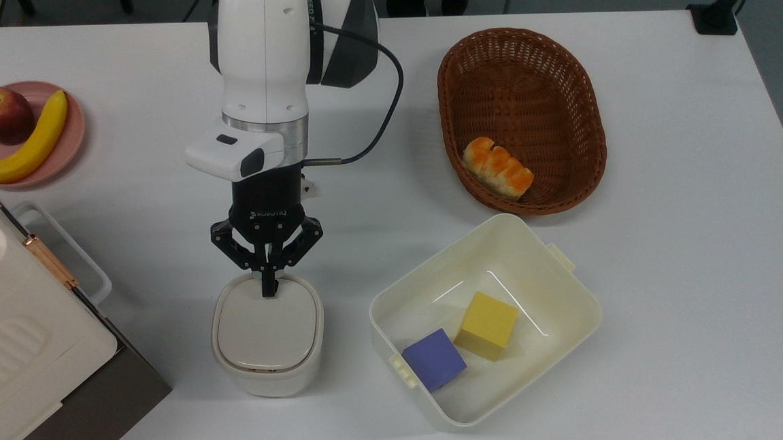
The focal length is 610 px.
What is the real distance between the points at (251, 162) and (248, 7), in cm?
13.7
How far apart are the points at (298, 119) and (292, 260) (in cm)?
17.8
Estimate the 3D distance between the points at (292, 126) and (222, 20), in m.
0.115
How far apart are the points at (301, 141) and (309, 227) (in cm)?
11.8
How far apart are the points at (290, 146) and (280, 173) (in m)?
0.034
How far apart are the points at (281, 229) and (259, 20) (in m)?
0.227
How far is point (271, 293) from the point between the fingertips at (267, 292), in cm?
1.3
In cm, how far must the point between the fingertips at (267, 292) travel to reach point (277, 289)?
1.6
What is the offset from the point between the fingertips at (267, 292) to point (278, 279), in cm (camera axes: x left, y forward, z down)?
-1.5, -1.5, -1.7
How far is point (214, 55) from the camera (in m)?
0.619
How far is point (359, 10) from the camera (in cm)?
63.2
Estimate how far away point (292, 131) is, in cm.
59.6
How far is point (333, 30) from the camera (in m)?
0.629
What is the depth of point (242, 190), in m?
0.631
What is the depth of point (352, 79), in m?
0.665
